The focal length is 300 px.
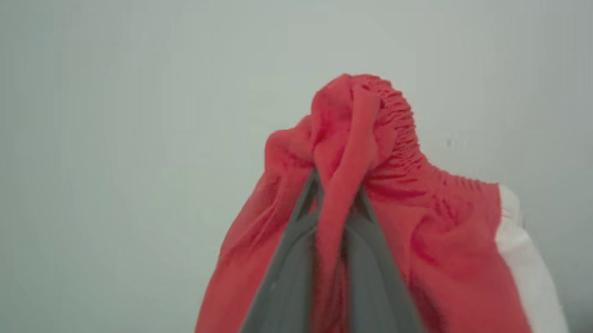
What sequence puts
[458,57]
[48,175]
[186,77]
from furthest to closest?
[48,175] > [186,77] > [458,57]

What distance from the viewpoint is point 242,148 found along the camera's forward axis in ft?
1.369

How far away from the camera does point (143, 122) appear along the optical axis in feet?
1.385

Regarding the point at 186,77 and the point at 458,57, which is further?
the point at 186,77

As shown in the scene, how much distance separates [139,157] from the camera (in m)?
0.437

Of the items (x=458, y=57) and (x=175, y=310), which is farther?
(x=175, y=310)

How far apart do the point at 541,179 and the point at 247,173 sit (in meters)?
0.418

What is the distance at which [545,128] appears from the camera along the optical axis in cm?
36.1

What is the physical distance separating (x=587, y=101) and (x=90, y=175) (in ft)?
2.305

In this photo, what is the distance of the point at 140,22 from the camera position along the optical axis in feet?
1.268

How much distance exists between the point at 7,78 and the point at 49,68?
64mm

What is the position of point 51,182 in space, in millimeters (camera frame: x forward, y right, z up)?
(464, -365, -24)

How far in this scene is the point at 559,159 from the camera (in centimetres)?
36.9

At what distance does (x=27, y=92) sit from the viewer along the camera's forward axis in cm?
42.1

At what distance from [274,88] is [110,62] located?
0.714ft

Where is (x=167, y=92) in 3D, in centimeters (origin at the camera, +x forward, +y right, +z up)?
(40.7, -17.0, 9.8)

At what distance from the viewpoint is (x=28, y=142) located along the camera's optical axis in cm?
44.8

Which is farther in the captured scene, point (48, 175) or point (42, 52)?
point (48, 175)

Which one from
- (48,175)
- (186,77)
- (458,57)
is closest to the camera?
(458,57)

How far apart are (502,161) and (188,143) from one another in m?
0.436

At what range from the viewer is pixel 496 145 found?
375 mm

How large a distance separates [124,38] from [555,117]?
22.67 inches

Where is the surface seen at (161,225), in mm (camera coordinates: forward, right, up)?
(465, -204, -90)
